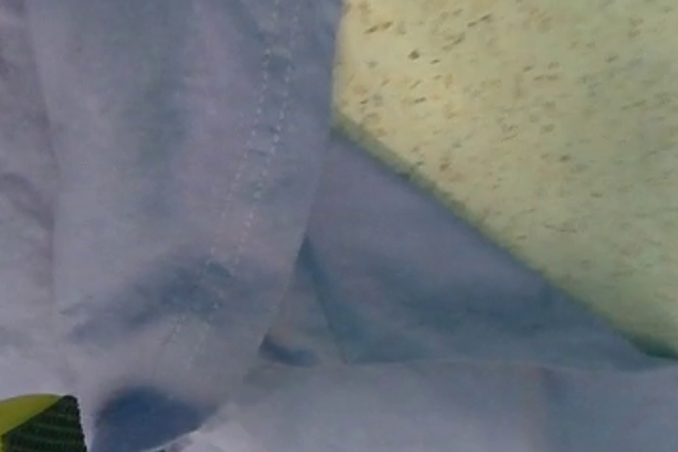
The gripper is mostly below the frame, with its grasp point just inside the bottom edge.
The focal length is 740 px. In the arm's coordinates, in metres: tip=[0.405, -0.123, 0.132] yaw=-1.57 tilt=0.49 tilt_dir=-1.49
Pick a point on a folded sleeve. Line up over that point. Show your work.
Folded sleeve: at (179, 93)
Where the gripper would land: (180, 147)
Gap right in the picture ≈ 0.001 m
Gap up in the picture ≈ 0.013 m
Picture right, in the arm's axes = (cos(yaw), sin(yaw)) = (cos(-1.57), sin(-1.57)) = (0.001, -1.000)
Picture up, in the arm's axes = (-sin(yaw), cos(yaw)) = (1.000, 0.001)
Move = gap right × picture right + gap up × picture up = 0.001 × (0.001, -1.000) + 0.013 × (1.000, 0.001) = (0.013, -0.001) m
Goal = tip + move = (0.405, -0.123) + (0.013, -0.001) = (0.418, -0.124) m
Length of the move = √(0.013² + (-0.001)²) = 0.013 m
Lined up before the move (within 0.02 m)? 0.013 < 0.02, so yes
